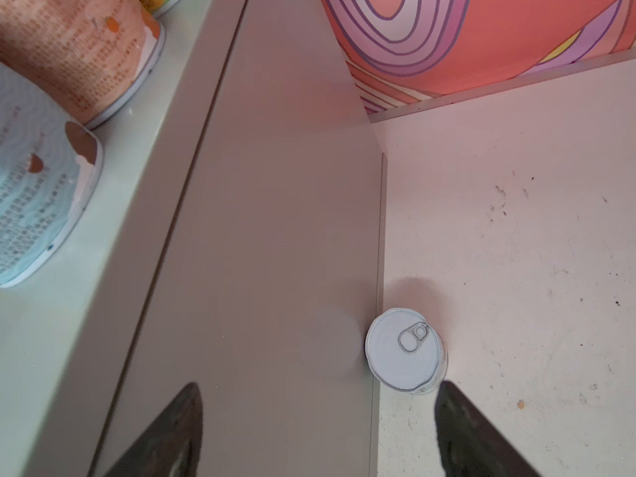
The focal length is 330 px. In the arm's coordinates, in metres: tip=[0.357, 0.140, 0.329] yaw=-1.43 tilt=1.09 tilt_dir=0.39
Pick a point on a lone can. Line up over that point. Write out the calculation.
Lone can: at (405, 350)
Where the gripper would land: (441, 423)
Offset right in the picture ≈ -0.015 m
Offset up in the picture ≈ 0.058 m
Picture right, in the arm's axes = (cos(yaw), sin(yaw)) = (cos(-1.43), sin(-1.43)) = (0.140, -0.990)
Picture up, in the arm's axes = (-sin(yaw), cos(yaw)) = (0.990, 0.140)
Move = offset right × picture right + offset up × picture up = -0.015 × (0.140, -0.990) + 0.058 × (0.990, 0.140) = (0.055, 0.023) m
Target = tip + move = (0.357, 0.140) + (0.055, 0.023) = (0.412, 0.163) m
Length of the move = √(0.055² + 0.023²) = 0.060 m
Lined up to begin with (within 0.02 m)? 0.060 ≥ 0.02, so no
